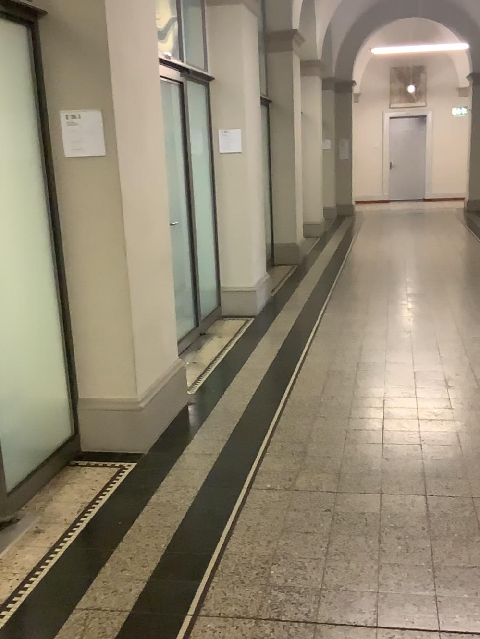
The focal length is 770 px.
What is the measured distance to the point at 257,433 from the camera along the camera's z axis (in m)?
4.23

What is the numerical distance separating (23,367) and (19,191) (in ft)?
2.65

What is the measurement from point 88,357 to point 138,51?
1.56 metres

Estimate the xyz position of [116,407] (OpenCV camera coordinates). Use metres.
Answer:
(-0.65, 0.47, 4.04)

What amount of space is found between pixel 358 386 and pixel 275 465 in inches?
51.3

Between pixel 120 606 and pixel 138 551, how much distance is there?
380mm

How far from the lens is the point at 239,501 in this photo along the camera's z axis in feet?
11.2

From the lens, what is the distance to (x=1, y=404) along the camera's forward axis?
3327 mm

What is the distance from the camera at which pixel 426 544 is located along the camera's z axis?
2.94 m

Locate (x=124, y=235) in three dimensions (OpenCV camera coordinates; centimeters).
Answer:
(-58, -42, 389)

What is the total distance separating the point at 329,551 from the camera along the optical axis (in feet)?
9.64

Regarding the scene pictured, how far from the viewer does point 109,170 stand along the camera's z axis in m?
3.85

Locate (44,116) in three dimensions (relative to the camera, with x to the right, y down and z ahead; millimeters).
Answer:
(-935, -975, 3760)

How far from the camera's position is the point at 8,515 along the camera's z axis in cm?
330

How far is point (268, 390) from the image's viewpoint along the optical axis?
4924mm

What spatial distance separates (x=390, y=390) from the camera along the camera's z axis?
4.80m
